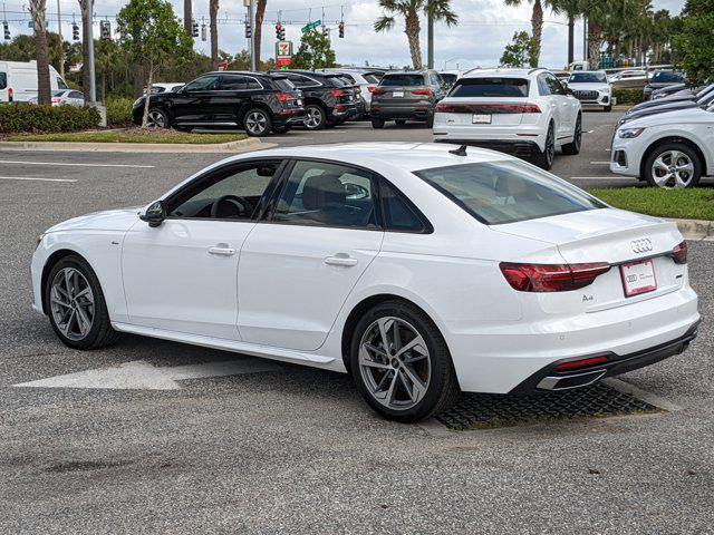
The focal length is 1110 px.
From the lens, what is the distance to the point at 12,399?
21.1 ft

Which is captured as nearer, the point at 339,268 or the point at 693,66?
the point at 339,268

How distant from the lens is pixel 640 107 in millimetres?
18844

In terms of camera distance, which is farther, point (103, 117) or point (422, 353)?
point (103, 117)

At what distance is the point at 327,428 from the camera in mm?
5828

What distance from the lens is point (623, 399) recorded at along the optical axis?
6.27 metres

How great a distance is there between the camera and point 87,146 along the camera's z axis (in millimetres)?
25172

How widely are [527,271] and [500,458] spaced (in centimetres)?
90

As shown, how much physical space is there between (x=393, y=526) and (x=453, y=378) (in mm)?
1268

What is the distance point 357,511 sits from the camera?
4.64 metres

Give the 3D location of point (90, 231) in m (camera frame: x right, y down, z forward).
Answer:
(-1.78, -0.24, 7.44)

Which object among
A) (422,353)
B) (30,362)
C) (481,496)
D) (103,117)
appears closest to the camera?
(481,496)

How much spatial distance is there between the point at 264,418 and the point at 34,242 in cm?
749

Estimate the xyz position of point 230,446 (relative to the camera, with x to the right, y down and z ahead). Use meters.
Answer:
(-0.63, 0.89, 5.55)

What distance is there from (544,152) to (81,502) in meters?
15.0

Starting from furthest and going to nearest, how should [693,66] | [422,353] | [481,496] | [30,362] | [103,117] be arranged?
[103,117] > [693,66] > [30,362] > [422,353] > [481,496]

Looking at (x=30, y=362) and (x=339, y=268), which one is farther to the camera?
(x=30, y=362)

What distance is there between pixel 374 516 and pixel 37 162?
760 inches

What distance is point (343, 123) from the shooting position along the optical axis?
34938 millimetres

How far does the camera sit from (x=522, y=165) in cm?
684

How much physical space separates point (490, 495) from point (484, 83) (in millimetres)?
14578

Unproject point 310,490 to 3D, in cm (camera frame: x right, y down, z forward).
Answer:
(-20, 98, 489)

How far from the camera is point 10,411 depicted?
621 centimetres
